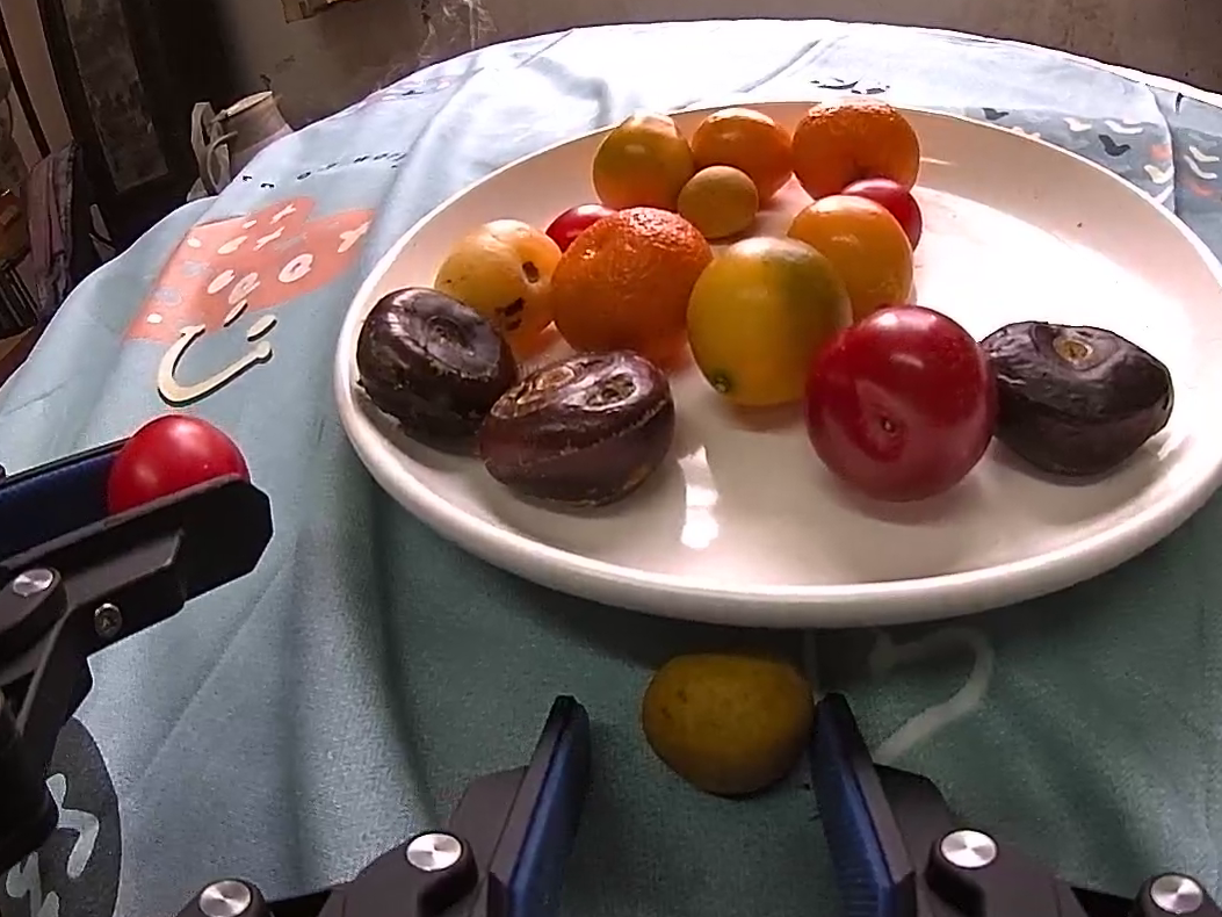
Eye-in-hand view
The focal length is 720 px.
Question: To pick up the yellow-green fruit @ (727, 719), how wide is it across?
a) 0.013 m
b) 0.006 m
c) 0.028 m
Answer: c)

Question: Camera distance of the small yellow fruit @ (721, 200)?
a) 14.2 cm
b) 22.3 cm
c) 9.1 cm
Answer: b)

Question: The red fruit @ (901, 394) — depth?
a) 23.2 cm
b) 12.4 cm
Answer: b)

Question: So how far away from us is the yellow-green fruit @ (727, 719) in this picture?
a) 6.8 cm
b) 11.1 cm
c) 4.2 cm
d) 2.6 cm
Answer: b)

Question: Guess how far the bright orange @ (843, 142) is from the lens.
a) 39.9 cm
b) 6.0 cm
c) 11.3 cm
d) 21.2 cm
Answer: d)

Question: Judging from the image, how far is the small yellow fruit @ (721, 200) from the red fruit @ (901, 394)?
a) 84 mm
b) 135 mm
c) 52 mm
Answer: b)

